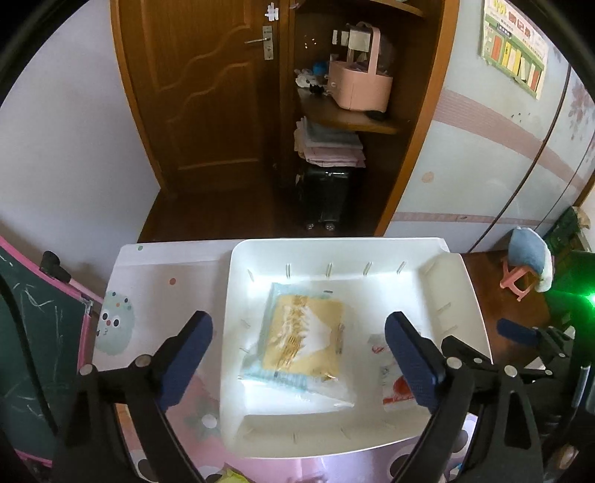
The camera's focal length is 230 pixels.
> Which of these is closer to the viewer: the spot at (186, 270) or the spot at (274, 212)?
The spot at (186, 270).
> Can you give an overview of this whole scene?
A gripper reaches over a white bin on a patterned table, with a couple of plastic-wrapped packets inside the bin. Behind the table are a brown wooden door and open shelves holding a pink container and folded fabric. A dark board with a pink frame stands at the left, and a small pink-legged seat is on the right.
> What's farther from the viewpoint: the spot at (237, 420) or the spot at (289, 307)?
The spot at (289, 307).
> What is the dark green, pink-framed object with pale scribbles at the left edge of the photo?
A chalkboard
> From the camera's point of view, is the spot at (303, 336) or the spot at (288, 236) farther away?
The spot at (288, 236).
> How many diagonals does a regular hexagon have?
Nine
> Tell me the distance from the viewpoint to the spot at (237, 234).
123.1 cm.
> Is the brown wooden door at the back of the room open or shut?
The brown wooden door is shut.
